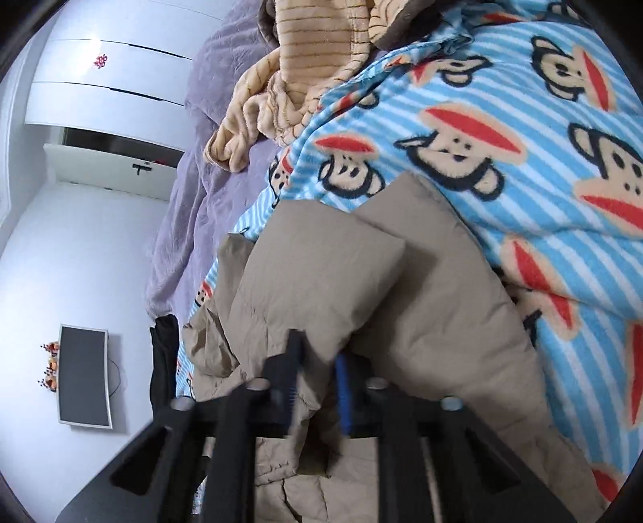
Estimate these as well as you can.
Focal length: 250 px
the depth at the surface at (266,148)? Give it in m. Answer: 0.359 m
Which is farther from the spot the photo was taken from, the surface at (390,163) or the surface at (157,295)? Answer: the surface at (157,295)
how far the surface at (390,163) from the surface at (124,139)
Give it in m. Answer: 2.265 m
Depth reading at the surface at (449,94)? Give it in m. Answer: 0.123 m
